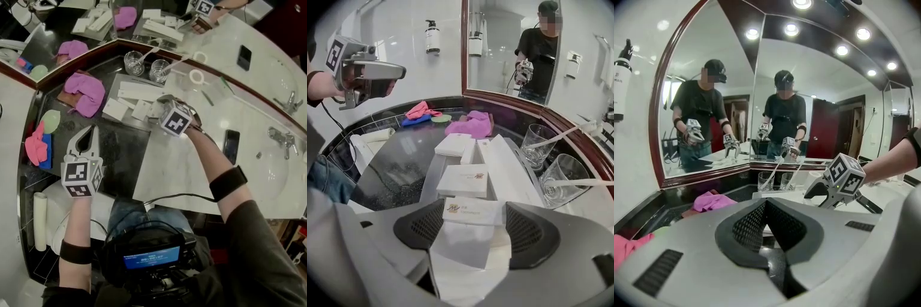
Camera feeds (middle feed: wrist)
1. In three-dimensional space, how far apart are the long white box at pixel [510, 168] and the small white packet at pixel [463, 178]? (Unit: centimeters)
7.8 centimeters.
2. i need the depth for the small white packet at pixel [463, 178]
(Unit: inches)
5.0 inches.
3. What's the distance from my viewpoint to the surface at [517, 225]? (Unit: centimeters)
5.6 centimeters.
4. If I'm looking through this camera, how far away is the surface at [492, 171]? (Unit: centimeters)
14.2 centimeters.
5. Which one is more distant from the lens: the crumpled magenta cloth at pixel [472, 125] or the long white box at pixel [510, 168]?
The crumpled magenta cloth.
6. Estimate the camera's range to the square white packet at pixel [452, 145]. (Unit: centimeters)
19.4 centimeters.
